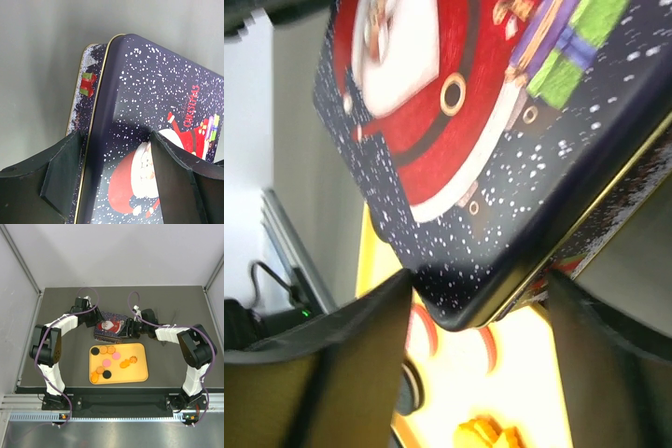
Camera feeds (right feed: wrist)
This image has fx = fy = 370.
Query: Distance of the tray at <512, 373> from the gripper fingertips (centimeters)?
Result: Roughly 9.8 centimeters.
